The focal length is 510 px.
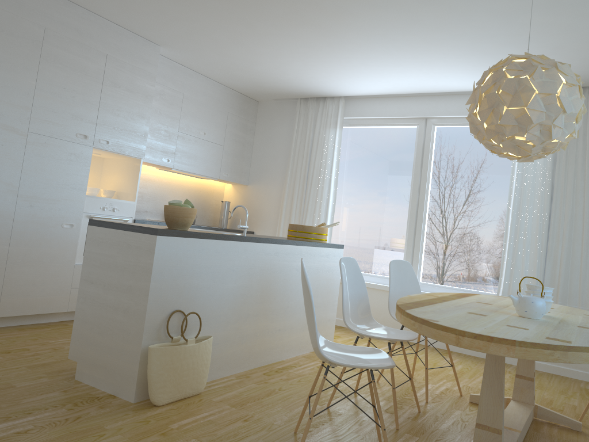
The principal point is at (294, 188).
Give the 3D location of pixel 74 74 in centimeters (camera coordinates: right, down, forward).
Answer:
(-187, -97, 433)

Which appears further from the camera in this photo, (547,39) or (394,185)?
(394,185)

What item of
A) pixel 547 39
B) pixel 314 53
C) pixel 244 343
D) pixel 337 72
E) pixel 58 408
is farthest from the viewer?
pixel 337 72

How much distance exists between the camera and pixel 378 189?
5.96 m

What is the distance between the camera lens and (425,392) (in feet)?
11.2

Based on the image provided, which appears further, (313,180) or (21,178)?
(313,180)

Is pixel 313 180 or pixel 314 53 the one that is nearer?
pixel 314 53

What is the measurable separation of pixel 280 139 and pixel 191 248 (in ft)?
12.3

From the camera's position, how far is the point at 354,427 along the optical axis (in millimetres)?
2794

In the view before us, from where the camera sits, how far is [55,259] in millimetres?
4280

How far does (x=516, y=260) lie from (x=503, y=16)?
2.41 m

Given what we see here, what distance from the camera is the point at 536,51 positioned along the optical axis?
13.6 ft

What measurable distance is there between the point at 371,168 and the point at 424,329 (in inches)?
158

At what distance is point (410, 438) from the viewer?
2.73m

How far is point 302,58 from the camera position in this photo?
499cm

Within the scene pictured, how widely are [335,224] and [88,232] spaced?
2306 mm

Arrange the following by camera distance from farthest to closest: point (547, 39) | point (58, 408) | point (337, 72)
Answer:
point (337, 72) > point (547, 39) > point (58, 408)

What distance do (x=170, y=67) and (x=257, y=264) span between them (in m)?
2.84

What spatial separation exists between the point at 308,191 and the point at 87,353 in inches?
143

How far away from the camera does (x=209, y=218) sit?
679 centimetres

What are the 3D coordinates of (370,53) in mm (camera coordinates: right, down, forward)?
(689, -1229, 4635)

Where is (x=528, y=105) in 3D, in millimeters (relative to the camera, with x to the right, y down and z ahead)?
(1242, -445, 2705)

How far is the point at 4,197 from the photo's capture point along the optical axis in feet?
12.7
